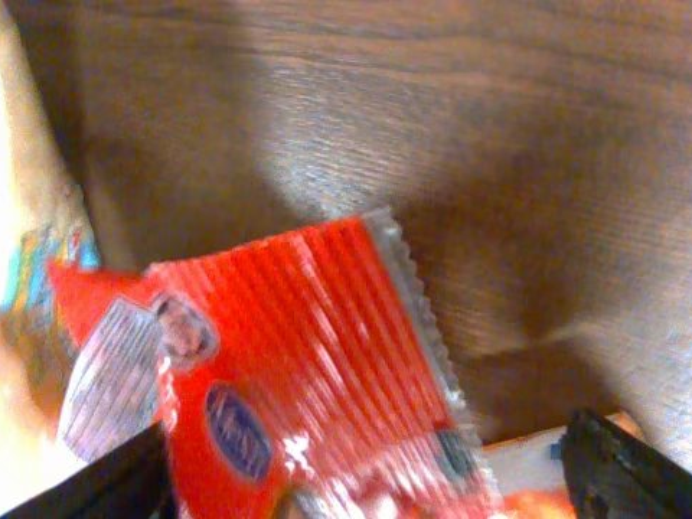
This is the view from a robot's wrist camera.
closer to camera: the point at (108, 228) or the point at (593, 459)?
The point at (593, 459).

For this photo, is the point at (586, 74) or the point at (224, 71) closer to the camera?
The point at (586, 74).

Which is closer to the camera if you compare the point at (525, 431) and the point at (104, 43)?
The point at (525, 431).

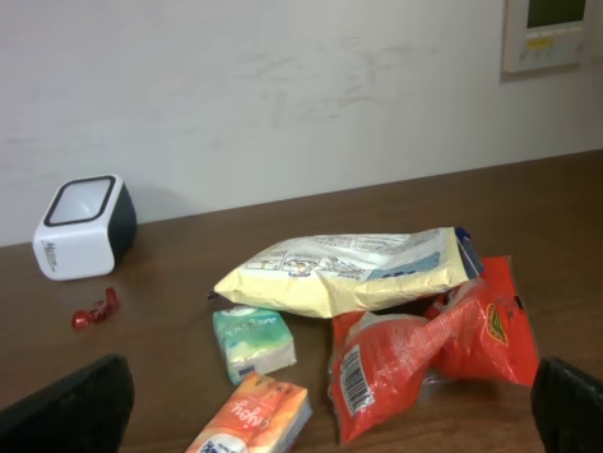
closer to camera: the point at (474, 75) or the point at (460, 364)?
The point at (460, 364).

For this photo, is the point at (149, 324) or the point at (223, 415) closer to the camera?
The point at (223, 415).

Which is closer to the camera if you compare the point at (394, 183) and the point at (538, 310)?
The point at (538, 310).

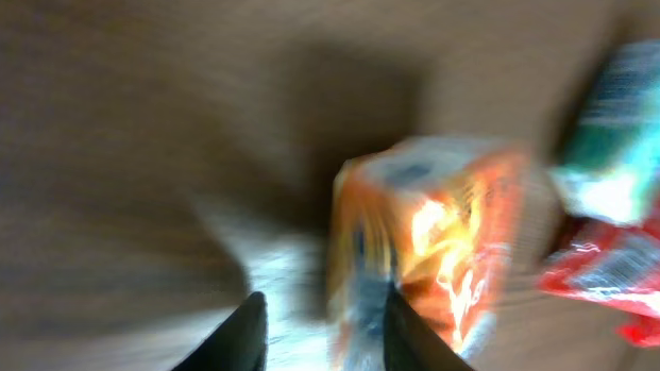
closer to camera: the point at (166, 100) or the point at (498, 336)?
The point at (166, 100).

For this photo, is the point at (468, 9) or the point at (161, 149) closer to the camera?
The point at (161, 149).

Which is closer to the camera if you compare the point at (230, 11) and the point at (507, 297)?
The point at (230, 11).

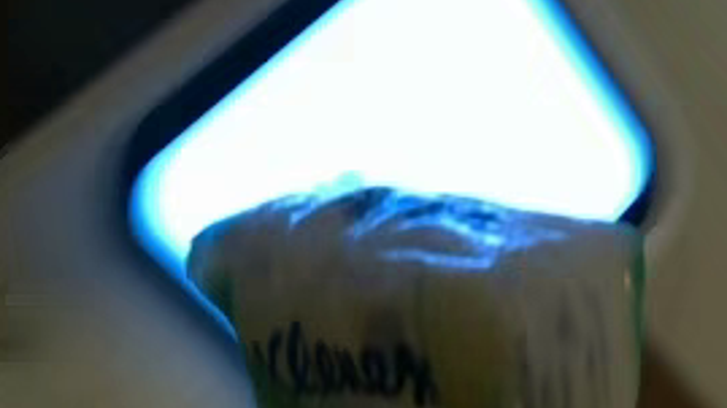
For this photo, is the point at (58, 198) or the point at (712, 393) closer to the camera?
The point at (58, 198).

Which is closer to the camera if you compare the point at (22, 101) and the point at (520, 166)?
The point at (520, 166).

